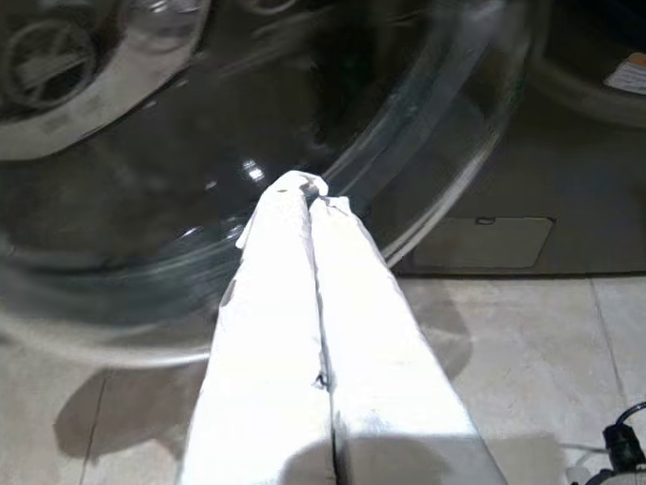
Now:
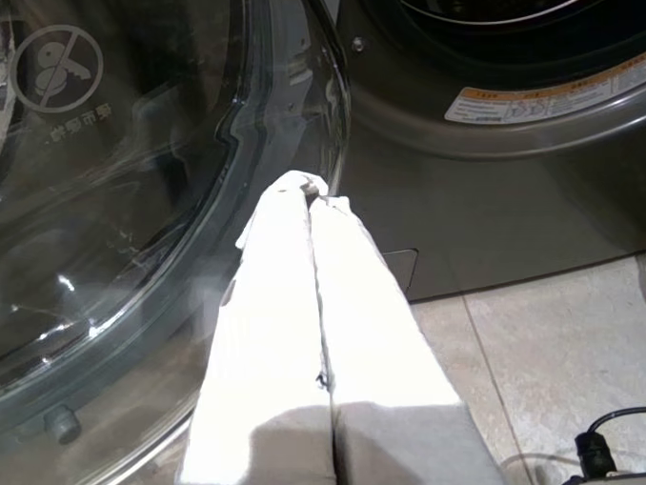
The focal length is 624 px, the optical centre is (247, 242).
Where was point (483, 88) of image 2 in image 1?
out of view
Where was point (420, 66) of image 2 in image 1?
[592, 26]
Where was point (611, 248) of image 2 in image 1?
out of view
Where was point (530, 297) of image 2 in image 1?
out of view
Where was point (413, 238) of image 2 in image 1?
[551, 207]
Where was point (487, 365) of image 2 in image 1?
[608, 349]
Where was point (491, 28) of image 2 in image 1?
out of view
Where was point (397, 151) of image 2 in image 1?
[553, 111]
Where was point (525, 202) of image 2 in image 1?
out of view
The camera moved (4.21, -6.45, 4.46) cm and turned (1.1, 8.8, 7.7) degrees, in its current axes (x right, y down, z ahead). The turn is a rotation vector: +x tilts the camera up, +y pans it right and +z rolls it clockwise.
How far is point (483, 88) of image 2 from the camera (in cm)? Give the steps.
Same point in image 1: out of view, so can't triangulate
Depth by eye ≈ 63.8 cm
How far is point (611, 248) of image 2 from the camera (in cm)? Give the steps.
Same point in image 1: out of view, so can't triangulate
Depth by eye ≈ 86.8 cm
